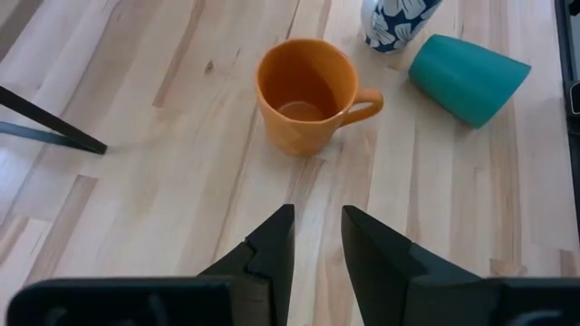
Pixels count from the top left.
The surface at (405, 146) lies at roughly 33.9cm from the camera.
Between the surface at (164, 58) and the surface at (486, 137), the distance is 40.2cm.
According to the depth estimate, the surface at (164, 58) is 35.9cm from the camera.
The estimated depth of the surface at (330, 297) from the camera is 28.2cm.
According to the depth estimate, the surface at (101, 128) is 32.5cm from the camera.
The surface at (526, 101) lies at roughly 36.7cm from the camera.
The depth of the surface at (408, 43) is 36.8cm.
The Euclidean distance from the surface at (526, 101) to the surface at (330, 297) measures 34.3cm.
